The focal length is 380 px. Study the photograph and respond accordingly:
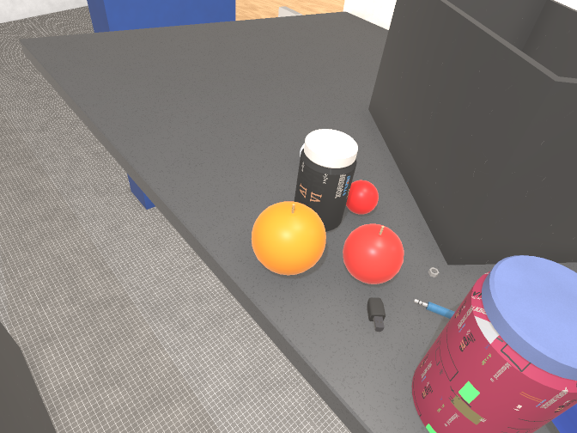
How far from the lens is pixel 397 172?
21.69 inches

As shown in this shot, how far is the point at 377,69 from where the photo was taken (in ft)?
2.81

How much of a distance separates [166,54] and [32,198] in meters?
1.21

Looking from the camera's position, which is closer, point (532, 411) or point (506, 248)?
point (532, 411)

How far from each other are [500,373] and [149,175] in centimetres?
43.0

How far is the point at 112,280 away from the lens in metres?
1.38

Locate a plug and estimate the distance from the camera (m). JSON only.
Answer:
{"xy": [376, 313], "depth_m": 0.349}

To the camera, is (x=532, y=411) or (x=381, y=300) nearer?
(x=532, y=411)

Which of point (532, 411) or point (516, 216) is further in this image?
point (516, 216)

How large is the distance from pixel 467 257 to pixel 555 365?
9.52 inches

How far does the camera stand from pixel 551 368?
7.32 inches

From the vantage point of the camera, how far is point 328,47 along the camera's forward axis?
924 mm

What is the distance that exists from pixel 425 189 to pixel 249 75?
443 millimetres

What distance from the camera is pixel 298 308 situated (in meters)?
0.36

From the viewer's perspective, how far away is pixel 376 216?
18.59 inches

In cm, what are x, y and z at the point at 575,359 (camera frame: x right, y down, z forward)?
(14.8, 7.4, 18.1)

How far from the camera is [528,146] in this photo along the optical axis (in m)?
0.31

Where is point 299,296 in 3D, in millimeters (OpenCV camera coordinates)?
(12, 79, 371)

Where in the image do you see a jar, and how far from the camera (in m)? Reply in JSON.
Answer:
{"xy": [326, 174], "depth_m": 0.378}
